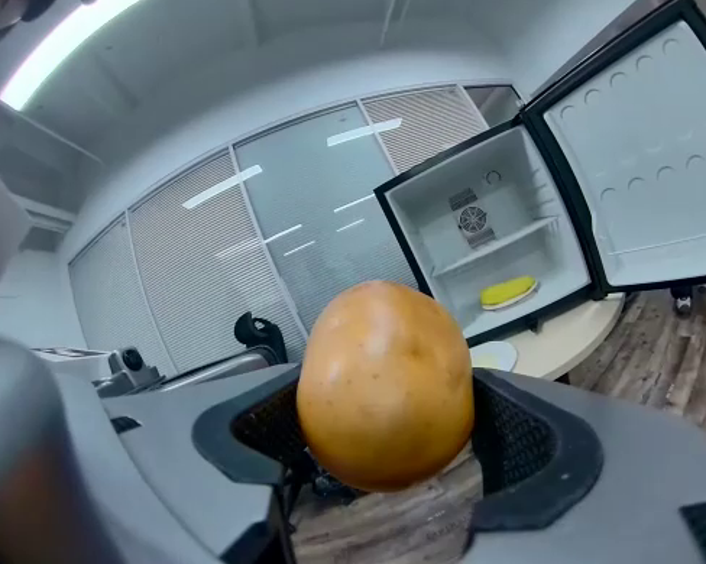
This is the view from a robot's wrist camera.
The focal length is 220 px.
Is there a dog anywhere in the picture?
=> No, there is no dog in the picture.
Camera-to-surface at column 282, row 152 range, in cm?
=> 148.7
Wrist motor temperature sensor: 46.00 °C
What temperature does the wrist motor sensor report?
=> The wrist motor sensor reports 46.00 °C.
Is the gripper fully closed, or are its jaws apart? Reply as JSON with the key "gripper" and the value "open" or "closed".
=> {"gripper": "open"}
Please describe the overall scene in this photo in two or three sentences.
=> A gripper is holding up a round, orange-brown item in an indoor room with a wood-look floor. Behind it, a small fridge stands with its door open and a yellow item inside. Glass partitions with blinds line the wall, and a bright light is on overhead.
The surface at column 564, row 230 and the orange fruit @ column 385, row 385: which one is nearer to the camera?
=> orange fruit @ column 385, row 385
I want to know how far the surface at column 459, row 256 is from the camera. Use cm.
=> 63.2
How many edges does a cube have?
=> A cube has 12 edges.
